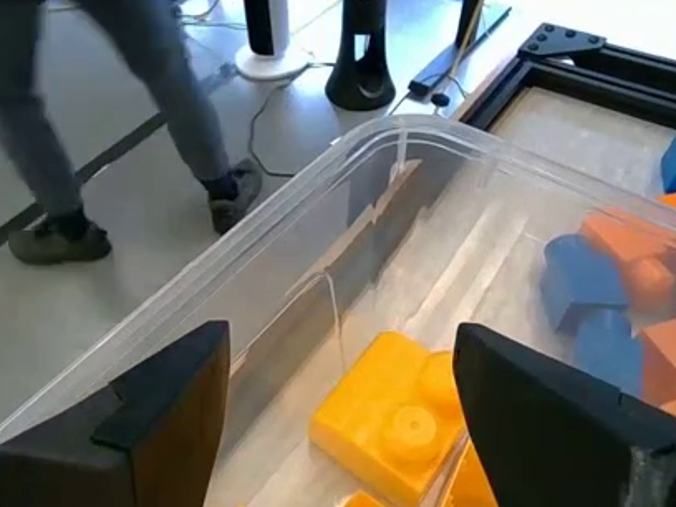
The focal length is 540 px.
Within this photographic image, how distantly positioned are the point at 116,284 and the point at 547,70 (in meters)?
1.226

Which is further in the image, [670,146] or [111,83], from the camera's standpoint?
[111,83]

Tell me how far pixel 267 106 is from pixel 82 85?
77.5 centimetres

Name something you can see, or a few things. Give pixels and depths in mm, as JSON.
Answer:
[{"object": "yellow blocks", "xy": [396, 424], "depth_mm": 242}]

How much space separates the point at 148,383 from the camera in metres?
0.075

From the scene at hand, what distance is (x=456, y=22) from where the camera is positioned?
2.311 m

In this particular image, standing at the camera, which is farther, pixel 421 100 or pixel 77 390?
pixel 421 100

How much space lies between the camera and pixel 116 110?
1.926 m

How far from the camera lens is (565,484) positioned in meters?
0.073

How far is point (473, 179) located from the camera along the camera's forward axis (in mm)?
227

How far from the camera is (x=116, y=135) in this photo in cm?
183.0

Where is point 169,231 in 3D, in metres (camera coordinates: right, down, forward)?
(-0.496, -0.066, 1.535)

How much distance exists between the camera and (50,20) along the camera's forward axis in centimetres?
239.5

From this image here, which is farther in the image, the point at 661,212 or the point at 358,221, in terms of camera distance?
the point at 358,221

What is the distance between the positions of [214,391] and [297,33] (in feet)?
7.528

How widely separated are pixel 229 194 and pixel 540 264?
1.171 meters

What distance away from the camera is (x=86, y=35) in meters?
2.288

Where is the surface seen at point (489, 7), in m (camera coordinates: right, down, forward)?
(0.620, -1.021, 2.301)
